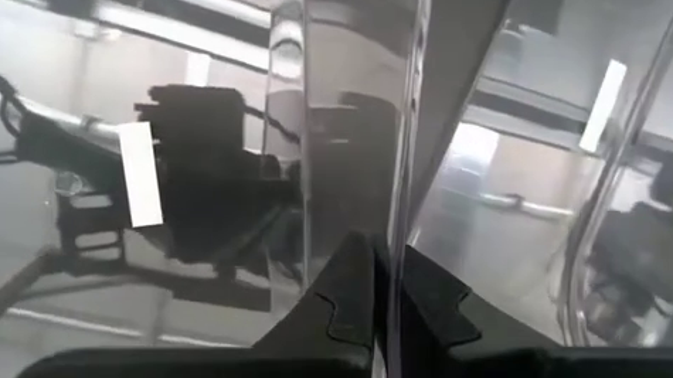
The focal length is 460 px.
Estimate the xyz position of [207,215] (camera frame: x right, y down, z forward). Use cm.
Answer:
(-4.4, 0.9, 15.7)

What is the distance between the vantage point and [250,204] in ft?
0.526

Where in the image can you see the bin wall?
(354,85)

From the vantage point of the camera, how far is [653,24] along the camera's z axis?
19.3cm

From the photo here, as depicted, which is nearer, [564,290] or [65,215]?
[65,215]

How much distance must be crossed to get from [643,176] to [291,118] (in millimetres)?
160

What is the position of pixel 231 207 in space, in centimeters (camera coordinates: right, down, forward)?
(-3.6, 0.6, 15.9)

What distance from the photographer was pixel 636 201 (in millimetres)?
206

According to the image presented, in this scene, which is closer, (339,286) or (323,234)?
(339,286)

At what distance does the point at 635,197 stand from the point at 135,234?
208 millimetres

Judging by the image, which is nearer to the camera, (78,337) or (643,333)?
(78,337)

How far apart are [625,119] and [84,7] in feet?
0.695

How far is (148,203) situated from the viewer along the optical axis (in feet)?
0.498

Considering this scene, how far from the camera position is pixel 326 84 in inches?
6.31

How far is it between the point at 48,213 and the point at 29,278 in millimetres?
23

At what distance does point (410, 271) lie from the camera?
8.3 centimetres

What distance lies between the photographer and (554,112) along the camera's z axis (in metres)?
0.187

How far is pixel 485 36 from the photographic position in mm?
173
